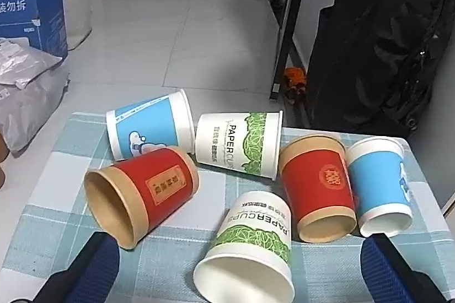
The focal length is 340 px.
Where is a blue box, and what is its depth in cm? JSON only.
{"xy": [32, 14], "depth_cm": 94.1}
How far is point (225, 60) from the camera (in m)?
1.382
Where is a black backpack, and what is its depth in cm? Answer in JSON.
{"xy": [384, 33], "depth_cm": 43.4}
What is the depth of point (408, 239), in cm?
30.3
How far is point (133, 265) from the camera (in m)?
0.254
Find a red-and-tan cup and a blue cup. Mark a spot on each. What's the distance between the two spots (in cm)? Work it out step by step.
Red-and-tan cup: at (130, 195), depth ≈ 23.3 cm
Blue cup: at (375, 165), depth ≈ 29.7 cm
Gap in the image plane ≈ 20.5 cm
Depth gap = 29.7 − 23.3 = 6.4 cm
Straight-line distance = √(gap in the image plane² + depth gap²) = √(20.5² + 6.4²) = 21.5 cm
